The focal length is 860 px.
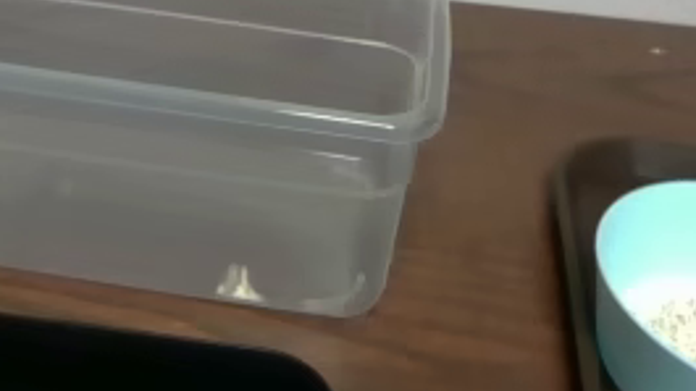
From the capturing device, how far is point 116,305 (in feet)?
1.103

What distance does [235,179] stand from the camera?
0.989 ft

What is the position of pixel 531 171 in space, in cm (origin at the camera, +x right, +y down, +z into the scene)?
(9.5, -1.3, 44.4)

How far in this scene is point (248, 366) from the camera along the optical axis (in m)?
0.267

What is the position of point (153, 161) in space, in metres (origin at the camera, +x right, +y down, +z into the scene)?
(-0.069, -0.012, 0.299)

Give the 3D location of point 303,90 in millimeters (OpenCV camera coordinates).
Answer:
(-22, -52, 414)

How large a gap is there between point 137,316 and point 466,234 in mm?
152

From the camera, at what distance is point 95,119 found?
28.9cm

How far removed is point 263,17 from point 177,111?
0.422ft

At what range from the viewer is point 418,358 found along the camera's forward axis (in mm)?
333

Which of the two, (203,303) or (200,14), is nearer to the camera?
(203,303)

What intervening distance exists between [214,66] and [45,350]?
182mm

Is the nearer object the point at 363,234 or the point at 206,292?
the point at 363,234

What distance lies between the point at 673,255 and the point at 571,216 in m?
0.059

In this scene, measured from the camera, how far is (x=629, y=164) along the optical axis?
1.480 feet

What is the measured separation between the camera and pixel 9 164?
1.016ft

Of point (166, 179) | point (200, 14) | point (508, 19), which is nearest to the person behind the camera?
point (166, 179)

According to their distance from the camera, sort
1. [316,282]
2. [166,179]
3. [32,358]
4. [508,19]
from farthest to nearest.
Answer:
[508,19], [316,282], [166,179], [32,358]

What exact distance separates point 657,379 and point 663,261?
0.078 m

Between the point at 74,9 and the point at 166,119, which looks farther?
the point at 74,9

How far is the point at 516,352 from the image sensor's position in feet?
1.114

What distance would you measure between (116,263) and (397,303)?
4.50 inches

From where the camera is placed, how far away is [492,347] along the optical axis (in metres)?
0.341
